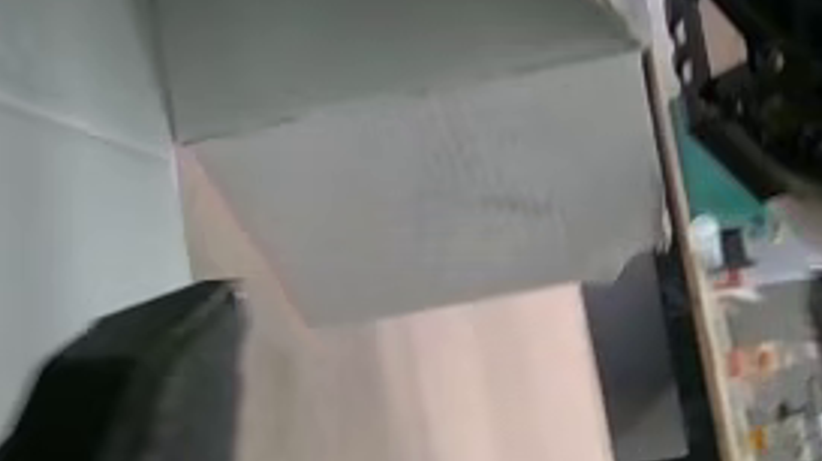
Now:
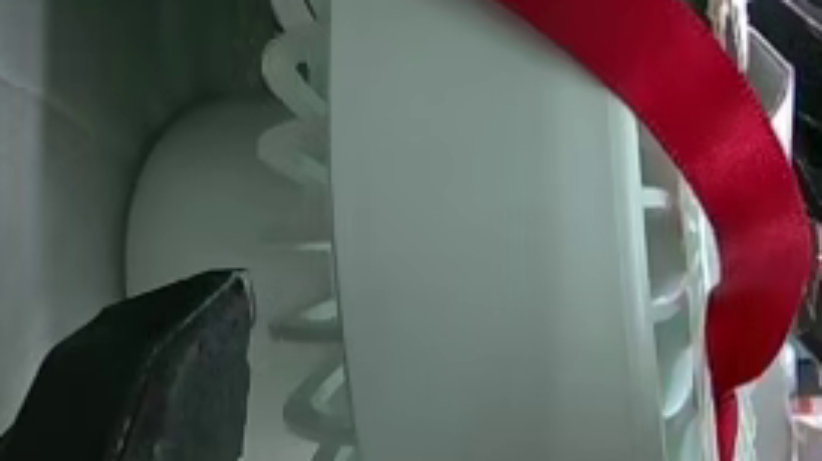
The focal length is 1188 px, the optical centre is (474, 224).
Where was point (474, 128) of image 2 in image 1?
out of view
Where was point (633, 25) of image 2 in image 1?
out of view
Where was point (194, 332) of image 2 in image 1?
on the gripper
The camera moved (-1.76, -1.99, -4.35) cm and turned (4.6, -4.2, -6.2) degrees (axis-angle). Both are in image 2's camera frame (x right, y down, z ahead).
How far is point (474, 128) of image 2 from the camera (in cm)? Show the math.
Match in image 1: out of view, so can't triangulate
Depth ≈ 8.7 cm
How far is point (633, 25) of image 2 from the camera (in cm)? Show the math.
Match in image 1: out of view, so can't triangulate
Depth ≈ 8.6 cm
